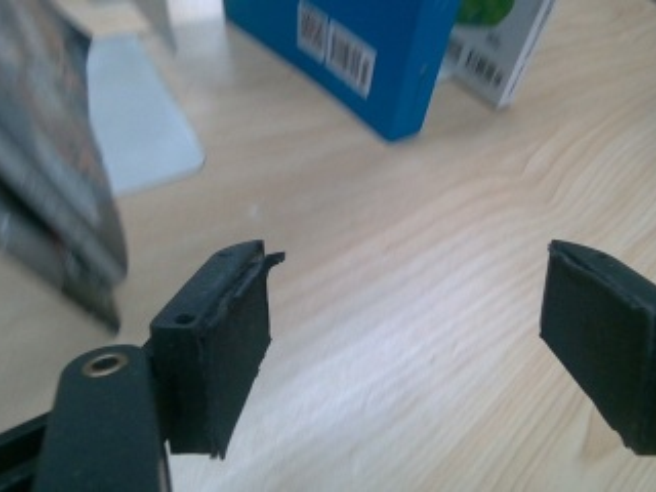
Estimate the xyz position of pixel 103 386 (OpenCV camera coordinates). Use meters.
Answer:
(-0.031, 0.019, 0.063)

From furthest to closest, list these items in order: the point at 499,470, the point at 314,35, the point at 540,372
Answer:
the point at 314,35 > the point at 540,372 > the point at 499,470

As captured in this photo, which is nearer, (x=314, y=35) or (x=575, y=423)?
(x=575, y=423)

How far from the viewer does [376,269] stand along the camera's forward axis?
0.211 metres

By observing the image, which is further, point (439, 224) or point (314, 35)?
point (314, 35)

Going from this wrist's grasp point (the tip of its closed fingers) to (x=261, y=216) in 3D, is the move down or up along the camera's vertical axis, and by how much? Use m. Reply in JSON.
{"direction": "up", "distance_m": 0.021}

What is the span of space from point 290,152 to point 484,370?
0.503 ft

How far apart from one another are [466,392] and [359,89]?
6.98 inches

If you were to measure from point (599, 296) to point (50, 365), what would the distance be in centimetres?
18.3

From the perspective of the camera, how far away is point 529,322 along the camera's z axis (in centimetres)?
20.1

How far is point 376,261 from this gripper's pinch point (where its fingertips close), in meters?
0.103

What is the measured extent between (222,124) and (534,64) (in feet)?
0.816

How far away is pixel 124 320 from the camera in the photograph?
18.5cm

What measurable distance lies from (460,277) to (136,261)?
15.0 centimetres

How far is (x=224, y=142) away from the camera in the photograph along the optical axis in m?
0.253

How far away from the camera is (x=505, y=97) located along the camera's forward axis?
29.0 centimetres

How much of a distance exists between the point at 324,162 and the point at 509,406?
0.155 meters

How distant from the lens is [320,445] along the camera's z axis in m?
0.163

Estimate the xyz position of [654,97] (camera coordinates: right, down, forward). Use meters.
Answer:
(0.261, -0.119, 0.333)

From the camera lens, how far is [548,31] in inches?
14.88

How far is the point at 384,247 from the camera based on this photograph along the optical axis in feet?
0.720

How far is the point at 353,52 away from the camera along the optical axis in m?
0.249

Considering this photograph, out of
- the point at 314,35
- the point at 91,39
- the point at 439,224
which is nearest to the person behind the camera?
the point at 439,224

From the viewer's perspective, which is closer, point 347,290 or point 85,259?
point 85,259

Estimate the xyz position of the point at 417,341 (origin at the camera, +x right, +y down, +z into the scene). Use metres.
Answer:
(0.039, 0.041, 0.191)

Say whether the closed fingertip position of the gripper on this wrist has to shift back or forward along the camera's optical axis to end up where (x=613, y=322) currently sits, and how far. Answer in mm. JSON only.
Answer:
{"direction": "back", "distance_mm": 39}

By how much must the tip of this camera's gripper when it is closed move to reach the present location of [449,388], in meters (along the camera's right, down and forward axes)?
(0.032, 0.052, 0.068)
